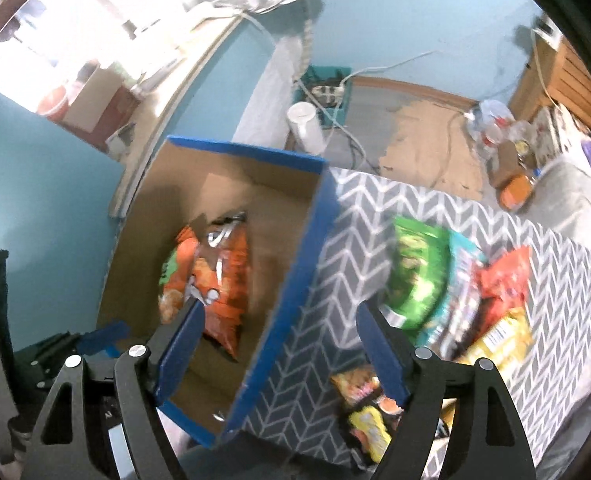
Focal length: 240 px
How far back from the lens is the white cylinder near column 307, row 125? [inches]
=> 34.5 in
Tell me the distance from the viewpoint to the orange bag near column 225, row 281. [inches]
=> 9.4 in
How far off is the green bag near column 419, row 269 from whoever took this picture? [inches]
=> 8.2 in
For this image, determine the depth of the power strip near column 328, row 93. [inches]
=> 41.9 in
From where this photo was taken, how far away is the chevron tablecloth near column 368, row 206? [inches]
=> 11.4 in
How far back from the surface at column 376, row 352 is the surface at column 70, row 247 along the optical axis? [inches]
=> 8.5 in
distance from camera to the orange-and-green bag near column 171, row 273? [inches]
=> 10.7 in
